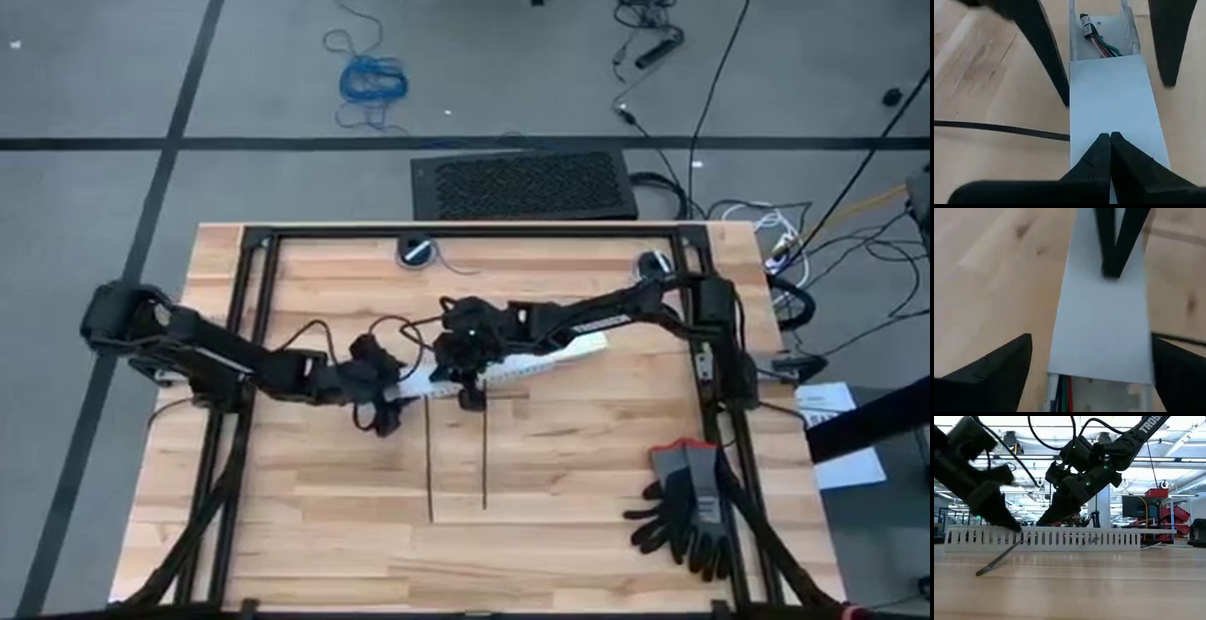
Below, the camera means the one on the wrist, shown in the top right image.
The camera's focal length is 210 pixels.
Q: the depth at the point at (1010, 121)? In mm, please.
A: 177 millimetres or so.
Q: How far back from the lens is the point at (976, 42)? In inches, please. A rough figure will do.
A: Maybe 9 inches.
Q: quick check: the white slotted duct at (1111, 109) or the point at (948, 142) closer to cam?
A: Should be the white slotted duct at (1111, 109).
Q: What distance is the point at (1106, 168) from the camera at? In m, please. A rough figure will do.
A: The camera is 0.07 metres from the point at (1106, 168).
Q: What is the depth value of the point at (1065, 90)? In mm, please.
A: I'd estimate 136 millimetres.
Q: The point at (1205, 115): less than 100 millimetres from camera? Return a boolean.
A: False
